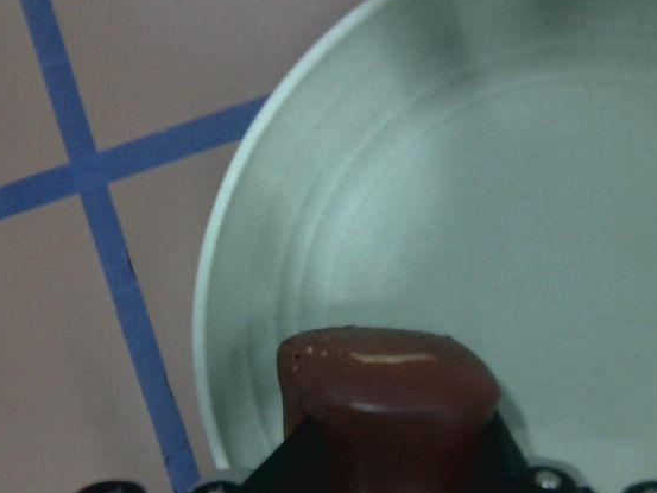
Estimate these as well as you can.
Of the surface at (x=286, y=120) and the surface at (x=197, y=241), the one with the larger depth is the surface at (x=197, y=241).
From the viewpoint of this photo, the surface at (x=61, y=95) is 171 millimeters away.
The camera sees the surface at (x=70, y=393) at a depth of 180 millimeters.
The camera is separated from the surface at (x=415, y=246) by 153 millimeters.
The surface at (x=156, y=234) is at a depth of 170 millimeters.
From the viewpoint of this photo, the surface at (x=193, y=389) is 173 millimeters away.
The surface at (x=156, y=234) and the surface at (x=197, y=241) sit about 13 millimeters from each other.
